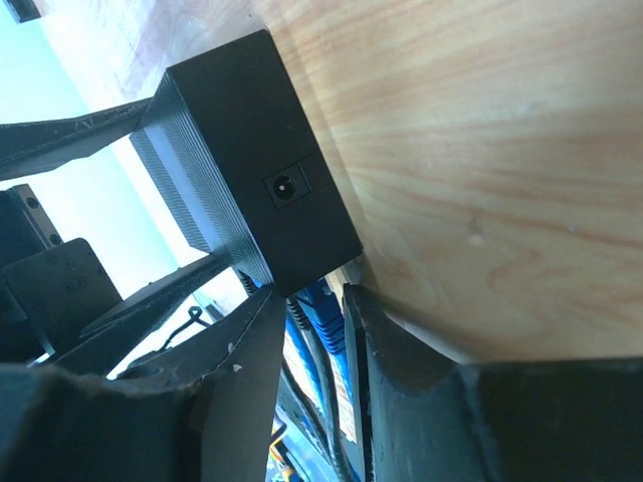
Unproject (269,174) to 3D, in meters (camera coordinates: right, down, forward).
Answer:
(-0.014, -0.018, 0.118)

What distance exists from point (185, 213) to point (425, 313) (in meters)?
0.123

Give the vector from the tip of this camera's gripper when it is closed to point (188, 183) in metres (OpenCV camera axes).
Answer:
(-0.047, -0.038, 0.007)

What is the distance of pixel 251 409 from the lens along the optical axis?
96 millimetres

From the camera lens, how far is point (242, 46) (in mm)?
110

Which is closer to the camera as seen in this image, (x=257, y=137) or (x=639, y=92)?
(x=639, y=92)

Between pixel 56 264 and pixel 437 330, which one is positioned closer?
pixel 437 330

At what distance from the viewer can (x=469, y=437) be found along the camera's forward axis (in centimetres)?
3.3

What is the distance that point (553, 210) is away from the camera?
66 mm

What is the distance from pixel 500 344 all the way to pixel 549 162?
4.8 centimetres

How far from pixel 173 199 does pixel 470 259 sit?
15.2cm

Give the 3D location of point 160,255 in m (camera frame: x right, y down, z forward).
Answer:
(-0.294, 0.027, 0.798)

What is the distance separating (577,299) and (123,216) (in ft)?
2.581

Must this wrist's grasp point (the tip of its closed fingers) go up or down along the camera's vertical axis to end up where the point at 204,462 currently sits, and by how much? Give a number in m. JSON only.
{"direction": "down", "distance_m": 0.017}

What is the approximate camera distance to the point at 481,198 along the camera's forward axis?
0.077 meters

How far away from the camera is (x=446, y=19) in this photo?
64 millimetres

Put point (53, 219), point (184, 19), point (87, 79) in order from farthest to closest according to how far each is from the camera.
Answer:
point (53, 219)
point (87, 79)
point (184, 19)

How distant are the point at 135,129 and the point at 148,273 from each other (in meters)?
0.653

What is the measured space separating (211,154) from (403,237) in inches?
2.13

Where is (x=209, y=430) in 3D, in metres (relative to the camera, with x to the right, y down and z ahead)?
(-0.017, 0.029, 0.067)

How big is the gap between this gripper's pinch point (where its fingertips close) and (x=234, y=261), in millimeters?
34

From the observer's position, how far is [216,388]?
0.233ft

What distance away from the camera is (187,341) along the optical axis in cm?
9.3

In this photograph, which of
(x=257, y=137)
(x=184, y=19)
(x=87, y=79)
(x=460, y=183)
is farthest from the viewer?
(x=87, y=79)

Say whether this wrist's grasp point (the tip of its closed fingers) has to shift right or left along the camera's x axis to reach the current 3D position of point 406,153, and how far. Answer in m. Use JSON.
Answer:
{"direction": "right", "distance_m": 0.019}

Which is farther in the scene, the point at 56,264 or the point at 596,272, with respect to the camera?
the point at 56,264

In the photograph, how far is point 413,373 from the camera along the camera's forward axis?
7.1 cm
